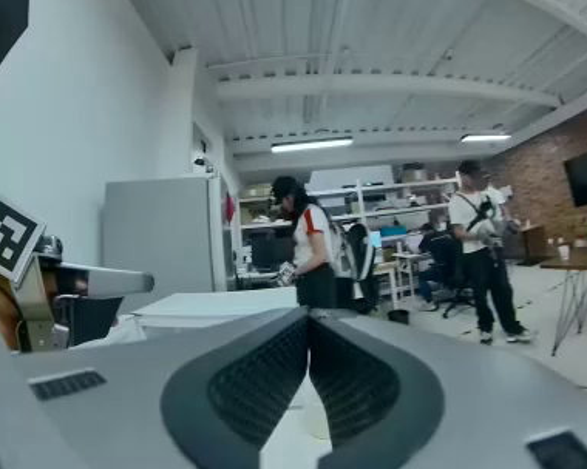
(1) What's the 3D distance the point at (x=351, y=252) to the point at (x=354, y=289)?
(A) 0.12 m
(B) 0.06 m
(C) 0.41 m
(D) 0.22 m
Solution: C
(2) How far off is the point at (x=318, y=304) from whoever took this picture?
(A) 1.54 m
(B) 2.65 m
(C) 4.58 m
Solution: A
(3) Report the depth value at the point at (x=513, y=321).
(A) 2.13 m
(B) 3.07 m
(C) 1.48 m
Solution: C
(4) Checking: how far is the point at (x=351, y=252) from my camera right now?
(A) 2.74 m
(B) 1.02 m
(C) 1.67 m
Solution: C
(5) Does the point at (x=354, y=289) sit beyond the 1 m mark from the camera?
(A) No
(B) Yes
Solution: B
